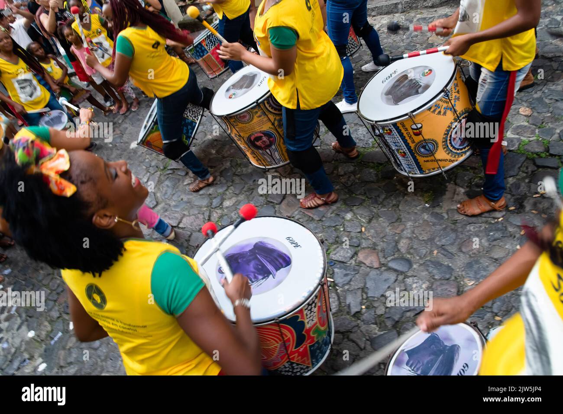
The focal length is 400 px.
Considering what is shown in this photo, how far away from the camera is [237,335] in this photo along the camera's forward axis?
1604 mm

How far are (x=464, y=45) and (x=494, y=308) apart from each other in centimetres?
163

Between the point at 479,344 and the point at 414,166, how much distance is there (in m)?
1.60

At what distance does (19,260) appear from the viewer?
14.0 feet

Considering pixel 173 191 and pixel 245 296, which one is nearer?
pixel 245 296

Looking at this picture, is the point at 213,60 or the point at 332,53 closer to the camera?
the point at 332,53

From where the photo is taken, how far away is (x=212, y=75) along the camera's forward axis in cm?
499

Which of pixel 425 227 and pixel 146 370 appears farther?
pixel 425 227

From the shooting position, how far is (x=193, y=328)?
4.88 feet

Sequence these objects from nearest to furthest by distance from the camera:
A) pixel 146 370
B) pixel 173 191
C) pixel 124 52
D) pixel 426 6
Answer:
pixel 146 370
pixel 124 52
pixel 173 191
pixel 426 6

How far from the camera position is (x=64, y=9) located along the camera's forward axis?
5719mm

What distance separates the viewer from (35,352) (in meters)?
3.31

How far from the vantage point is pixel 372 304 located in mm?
2830

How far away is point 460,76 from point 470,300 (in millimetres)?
1884

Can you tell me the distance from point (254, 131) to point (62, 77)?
3909 mm

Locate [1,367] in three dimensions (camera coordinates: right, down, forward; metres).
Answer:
(-2.27, 1.30, 3.28)

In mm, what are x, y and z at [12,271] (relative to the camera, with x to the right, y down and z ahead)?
(-2764, 667, 4156)

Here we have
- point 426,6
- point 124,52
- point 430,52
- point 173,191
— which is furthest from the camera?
point 426,6

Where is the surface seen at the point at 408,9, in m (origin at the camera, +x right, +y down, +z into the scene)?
(1.76, -2.75, 5.61)

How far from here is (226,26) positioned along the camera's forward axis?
481 centimetres

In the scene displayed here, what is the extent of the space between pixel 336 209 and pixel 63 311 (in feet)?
8.48

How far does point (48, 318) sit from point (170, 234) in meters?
1.26

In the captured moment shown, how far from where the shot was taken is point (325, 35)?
2924mm
